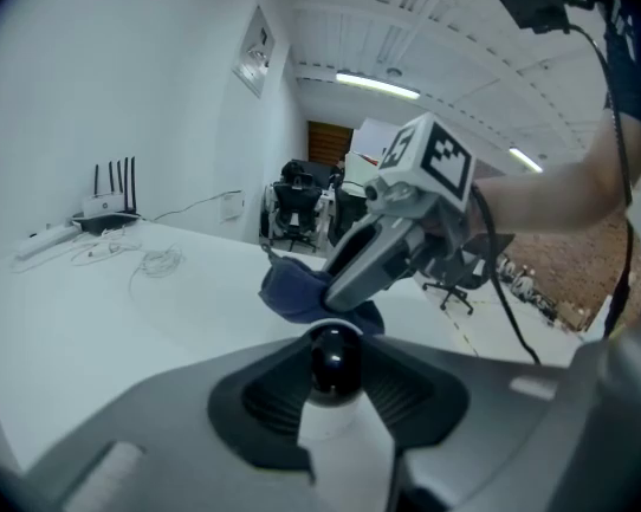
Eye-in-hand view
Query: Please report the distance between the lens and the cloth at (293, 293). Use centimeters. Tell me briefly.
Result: Along the camera's viewing axis, the cloth at (293, 293) is 13.2 cm out.
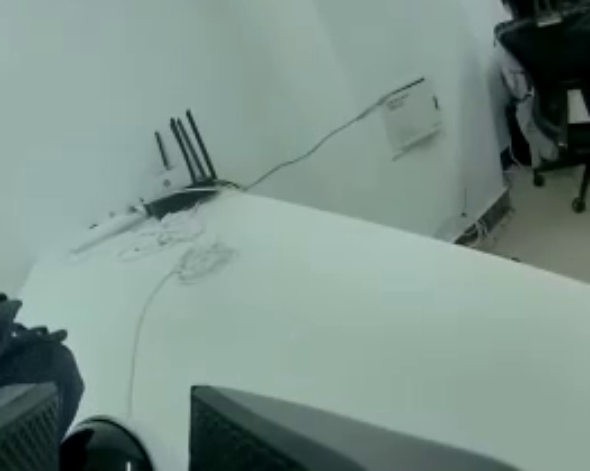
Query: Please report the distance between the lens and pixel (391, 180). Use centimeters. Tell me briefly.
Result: Along the camera's viewing axis, pixel (391, 180) is 127.9 cm out.
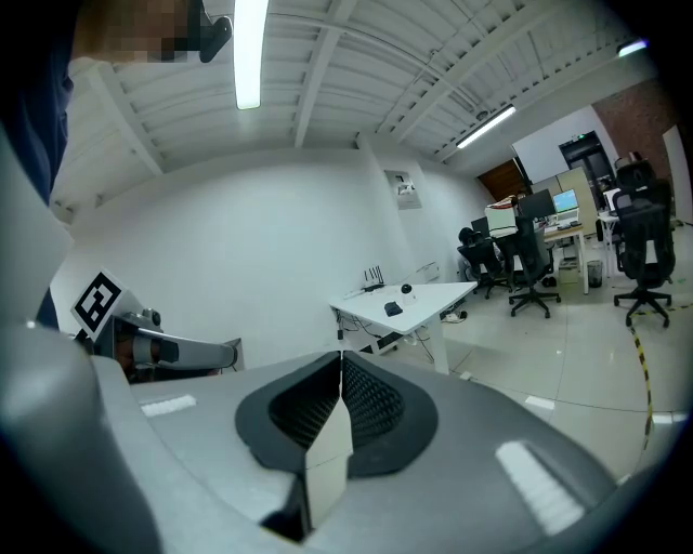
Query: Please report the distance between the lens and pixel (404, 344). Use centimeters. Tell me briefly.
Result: Along the camera's viewing axis, pixel (404, 344) is 171.1 cm out.
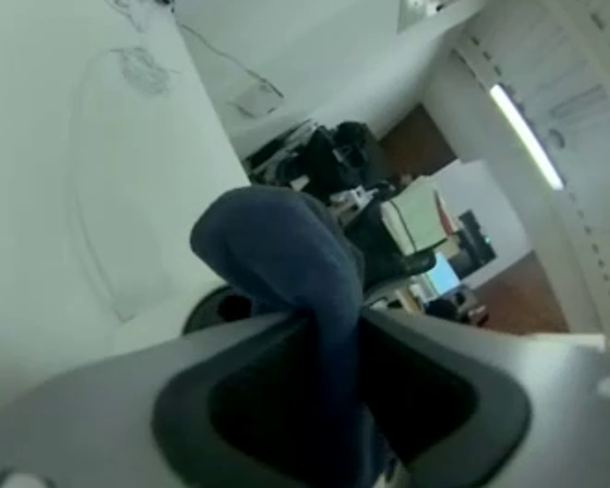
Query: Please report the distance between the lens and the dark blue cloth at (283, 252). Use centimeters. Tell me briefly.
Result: Along the camera's viewing axis, the dark blue cloth at (283, 252) is 9.7 cm out.
